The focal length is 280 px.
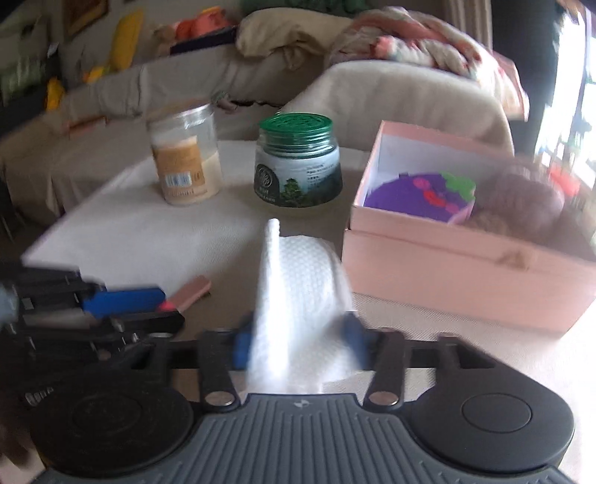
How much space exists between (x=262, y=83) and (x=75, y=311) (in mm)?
1025

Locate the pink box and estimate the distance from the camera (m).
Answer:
(446, 276), 0.155 m

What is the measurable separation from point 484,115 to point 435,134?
0.093 m

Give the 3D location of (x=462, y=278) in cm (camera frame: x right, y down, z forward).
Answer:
(9.9, 1.6, 15.1)

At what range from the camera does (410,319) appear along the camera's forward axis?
171mm

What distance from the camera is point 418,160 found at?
0.297 meters

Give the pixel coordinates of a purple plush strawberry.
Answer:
(417, 197)

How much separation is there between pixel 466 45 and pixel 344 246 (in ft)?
1.641

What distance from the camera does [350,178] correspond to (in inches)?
12.36

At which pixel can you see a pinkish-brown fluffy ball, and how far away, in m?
[521,204], 0.188 m

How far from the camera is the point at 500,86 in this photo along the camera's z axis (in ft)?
1.201

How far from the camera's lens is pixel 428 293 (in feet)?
0.553

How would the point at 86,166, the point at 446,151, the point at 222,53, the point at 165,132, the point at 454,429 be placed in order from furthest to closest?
the point at 222,53, the point at 86,166, the point at 446,151, the point at 165,132, the point at 454,429

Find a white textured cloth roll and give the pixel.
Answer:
(302, 290)

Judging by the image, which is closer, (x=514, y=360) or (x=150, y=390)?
(x=150, y=390)

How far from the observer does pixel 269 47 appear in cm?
77.7

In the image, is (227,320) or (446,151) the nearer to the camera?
(227,320)

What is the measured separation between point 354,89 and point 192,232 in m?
0.277

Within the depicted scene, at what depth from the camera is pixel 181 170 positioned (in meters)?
0.255

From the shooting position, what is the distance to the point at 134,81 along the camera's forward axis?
103.8cm

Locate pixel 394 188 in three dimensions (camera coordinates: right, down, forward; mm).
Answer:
(76, -53, 217)
